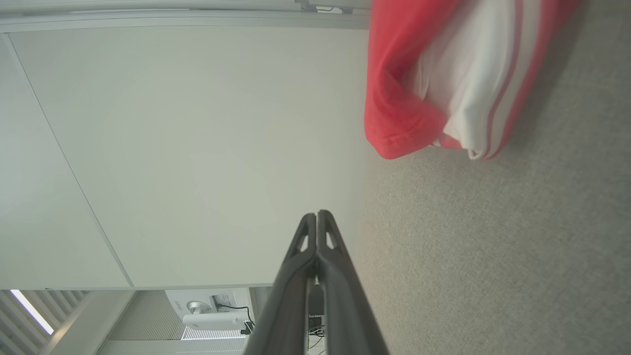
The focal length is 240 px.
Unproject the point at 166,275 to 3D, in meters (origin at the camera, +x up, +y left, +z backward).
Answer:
(-0.299, 0.572, -0.921)

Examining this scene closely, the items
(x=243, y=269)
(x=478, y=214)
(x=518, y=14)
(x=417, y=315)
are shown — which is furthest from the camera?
(x=243, y=269)

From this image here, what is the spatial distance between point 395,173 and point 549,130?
0.545 ft

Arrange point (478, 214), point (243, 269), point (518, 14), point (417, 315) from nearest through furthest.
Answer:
point (518, 14) < point (478, 214) < point (417, 315) < point (243, 269)

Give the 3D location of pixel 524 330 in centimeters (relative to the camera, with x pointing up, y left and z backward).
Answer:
(-7.9, -12.4, -13.9)

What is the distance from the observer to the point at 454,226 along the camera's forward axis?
0.194 metres

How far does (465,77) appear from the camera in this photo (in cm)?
12.4

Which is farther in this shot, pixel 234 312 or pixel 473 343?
pixel 234 312

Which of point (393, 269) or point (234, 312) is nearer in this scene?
point (393, 269)

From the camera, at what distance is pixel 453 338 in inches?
7.71

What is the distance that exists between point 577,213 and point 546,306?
0.175ft

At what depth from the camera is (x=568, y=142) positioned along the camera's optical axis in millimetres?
116

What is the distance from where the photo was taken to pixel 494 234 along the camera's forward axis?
0.159m

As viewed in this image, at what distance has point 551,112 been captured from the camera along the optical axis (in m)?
0.123

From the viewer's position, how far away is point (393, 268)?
0.956 feet

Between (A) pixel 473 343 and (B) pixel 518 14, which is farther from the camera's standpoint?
(A) pixel 473 343

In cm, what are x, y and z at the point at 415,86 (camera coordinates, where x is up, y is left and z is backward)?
(7.1, -6.4, -15.3)

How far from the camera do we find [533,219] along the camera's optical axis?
0.134 meters

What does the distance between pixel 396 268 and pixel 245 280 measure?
828 millimetres

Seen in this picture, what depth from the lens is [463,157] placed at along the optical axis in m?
0.185

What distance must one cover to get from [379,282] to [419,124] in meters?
0.247

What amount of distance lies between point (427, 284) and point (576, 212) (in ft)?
0.457

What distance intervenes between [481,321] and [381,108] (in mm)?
164
